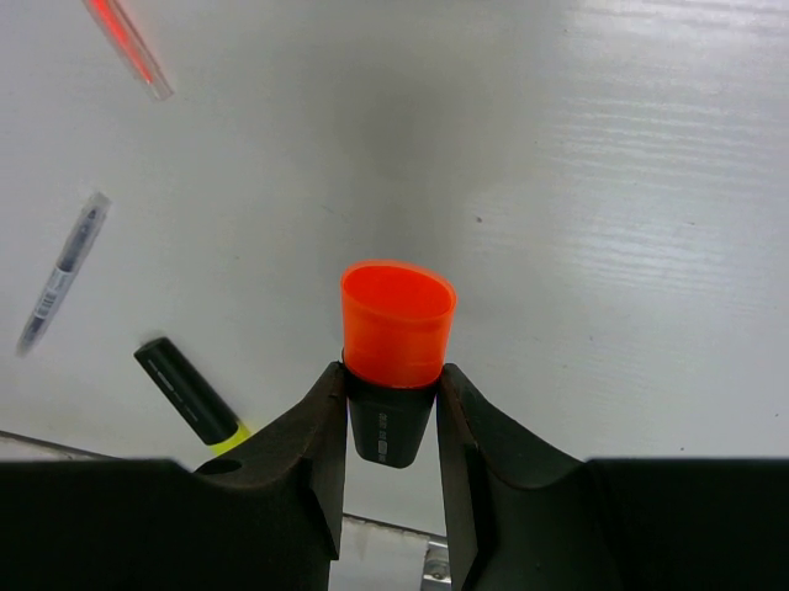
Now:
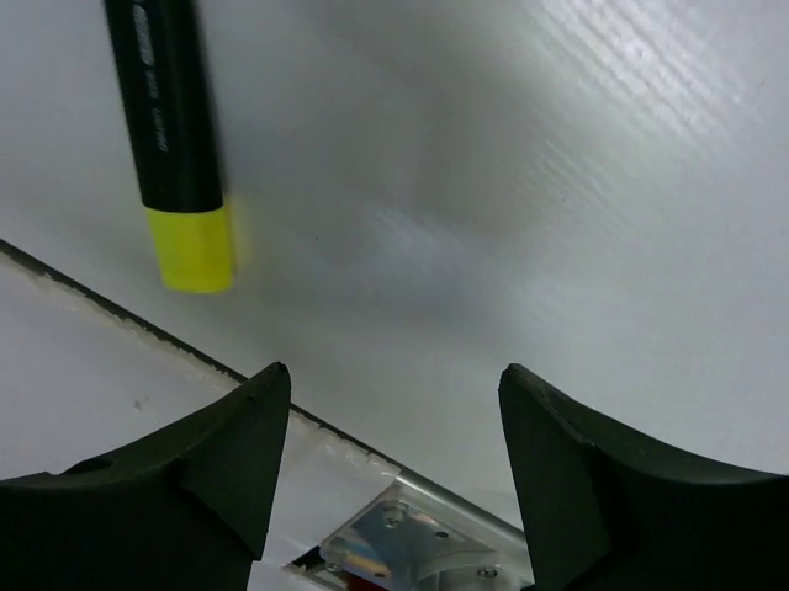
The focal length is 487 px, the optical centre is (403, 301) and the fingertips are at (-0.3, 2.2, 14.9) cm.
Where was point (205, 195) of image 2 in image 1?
[227, 428]
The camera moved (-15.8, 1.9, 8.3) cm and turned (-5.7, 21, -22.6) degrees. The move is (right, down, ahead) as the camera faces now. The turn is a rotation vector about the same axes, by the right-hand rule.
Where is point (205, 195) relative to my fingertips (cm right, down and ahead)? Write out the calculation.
Match in image 1: (227, 428)
Lens distortion: small
Without the rotation = (227, 428) rotated by (5.7, -21, 22.6) degrees = (-47, 268)
Shift in x = -47 − 205 = -252 px
Pixels from centre = -47 − 403 = -450 px
Depth = (focal length × move right − pixels from centre × move ahead) / shift = (487 × (-15.8) − (-450) × 8.3) / (-252) = (-7694.6 − (-3735)) / (-252) = -3959.6 / (-252) = 15.7 cm
Right of the camera = (x − centre x) × depth / focal length = (205 − 403) × 15.7 / 487 = -6.4 cm
Down from the camera = (y − centre y) × depth / focal length = (195 − 301) × 15.7 / 487 = -3.4 cm
Offset = (right, down, depth) − fingertips = (-6.4, -3.4, 15.7) − (-0.3, 2.2, 14.9) = (-6.1, -5.6, 0.8) cm
Between the fingers? no
